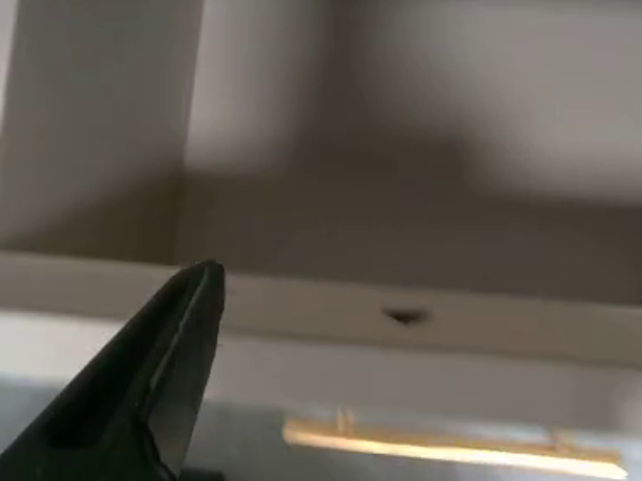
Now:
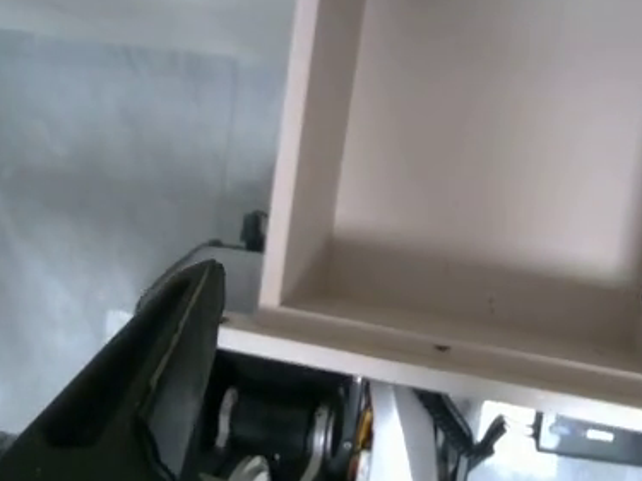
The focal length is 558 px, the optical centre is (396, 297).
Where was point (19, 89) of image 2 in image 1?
out of view
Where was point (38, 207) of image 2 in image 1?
out of view
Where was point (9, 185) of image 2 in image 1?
out of view
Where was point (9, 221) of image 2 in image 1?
out of view
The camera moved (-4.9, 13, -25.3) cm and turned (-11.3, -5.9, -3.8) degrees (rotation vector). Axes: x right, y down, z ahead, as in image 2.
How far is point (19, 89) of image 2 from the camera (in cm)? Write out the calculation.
In image 1: out of view, so can't triangulate
Depth ~ 105.0 cm
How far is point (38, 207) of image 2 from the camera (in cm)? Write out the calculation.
In image 1: out of view, so can't triangulate
Depth ~ 107.6 cm
